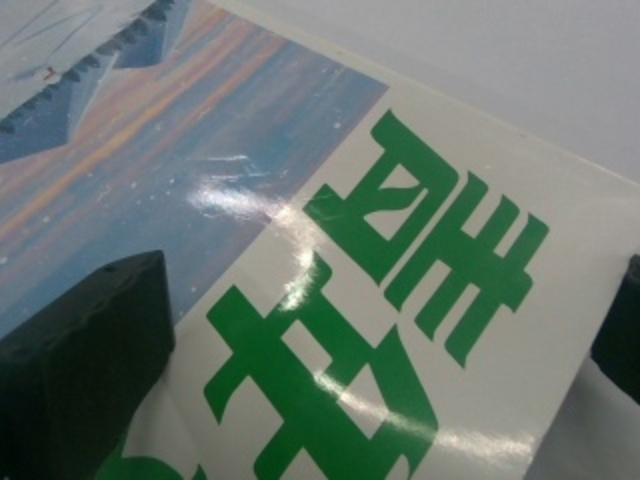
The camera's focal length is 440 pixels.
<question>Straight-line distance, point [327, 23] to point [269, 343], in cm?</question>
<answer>13.2 cm</answer>
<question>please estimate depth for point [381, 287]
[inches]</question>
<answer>3.5 in</answer>
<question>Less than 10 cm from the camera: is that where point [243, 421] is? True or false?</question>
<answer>true</answer>
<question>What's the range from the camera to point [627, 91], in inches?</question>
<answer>5.4 in</answer>
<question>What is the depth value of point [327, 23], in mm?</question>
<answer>167 mm</answer>
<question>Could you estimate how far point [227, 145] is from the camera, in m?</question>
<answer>0.109 m</answer>
